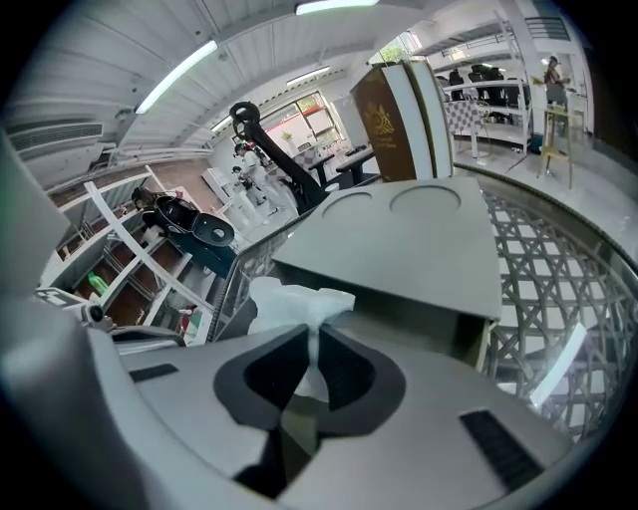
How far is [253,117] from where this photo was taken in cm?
50.9

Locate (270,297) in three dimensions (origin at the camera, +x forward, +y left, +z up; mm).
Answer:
(125, 41, -40)

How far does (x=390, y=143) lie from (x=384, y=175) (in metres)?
0.10

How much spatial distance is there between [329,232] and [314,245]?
1.01 inches

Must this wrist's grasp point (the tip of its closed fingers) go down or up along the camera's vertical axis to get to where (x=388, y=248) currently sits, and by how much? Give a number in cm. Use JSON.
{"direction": "up", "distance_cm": 5.5}

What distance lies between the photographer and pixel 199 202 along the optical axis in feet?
9.71

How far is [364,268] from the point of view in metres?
0.12

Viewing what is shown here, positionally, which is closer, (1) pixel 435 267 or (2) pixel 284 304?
(1) pixel 435 267

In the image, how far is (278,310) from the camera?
4.74 inches

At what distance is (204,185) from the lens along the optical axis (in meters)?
3.37

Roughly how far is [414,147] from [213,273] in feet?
7.71

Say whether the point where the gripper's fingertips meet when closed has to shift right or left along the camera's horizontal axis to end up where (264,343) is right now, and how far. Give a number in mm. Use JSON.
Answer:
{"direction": "left", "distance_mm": 22}

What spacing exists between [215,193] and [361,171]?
456.4 centimetres

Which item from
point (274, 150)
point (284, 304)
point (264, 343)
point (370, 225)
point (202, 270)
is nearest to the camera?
point (264, 343)

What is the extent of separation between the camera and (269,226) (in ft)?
8.85

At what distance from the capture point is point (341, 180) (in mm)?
1012

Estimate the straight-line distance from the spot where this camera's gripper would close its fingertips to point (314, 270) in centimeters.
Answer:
5.3

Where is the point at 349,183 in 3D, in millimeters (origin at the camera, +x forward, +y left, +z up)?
(899, -205, 431)

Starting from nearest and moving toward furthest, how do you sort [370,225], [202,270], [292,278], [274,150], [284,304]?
[284,304], [370,225], [292,278], [274,150], [202,270]

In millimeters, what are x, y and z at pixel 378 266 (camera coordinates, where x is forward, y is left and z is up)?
(115, -49, -12)

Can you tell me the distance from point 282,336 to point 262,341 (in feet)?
0.04

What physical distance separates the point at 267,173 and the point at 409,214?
5.008 ft

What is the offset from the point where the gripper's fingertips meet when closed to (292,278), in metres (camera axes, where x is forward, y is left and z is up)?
(0.095, 0.027, 0.016)

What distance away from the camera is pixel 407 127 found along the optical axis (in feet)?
0.55

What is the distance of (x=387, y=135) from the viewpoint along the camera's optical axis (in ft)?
0.72

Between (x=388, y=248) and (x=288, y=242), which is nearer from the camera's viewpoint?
(x=388, y=248)

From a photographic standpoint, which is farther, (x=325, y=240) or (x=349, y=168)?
(x=349, y=168)
